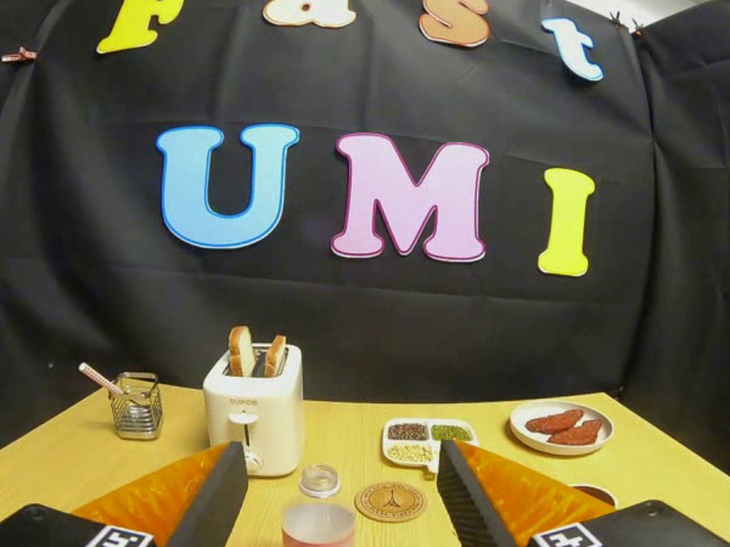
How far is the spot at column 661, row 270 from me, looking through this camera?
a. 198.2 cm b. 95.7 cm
b. 95.7 cm
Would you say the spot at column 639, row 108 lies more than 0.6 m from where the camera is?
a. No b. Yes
b. Yes
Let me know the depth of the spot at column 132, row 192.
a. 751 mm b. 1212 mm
a. 751 mm
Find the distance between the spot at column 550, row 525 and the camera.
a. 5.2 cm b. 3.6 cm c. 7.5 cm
c. 7.5 cm
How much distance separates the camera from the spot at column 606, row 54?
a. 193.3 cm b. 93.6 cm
b. 93.6 cm
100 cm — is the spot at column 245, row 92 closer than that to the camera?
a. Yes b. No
a. Yes
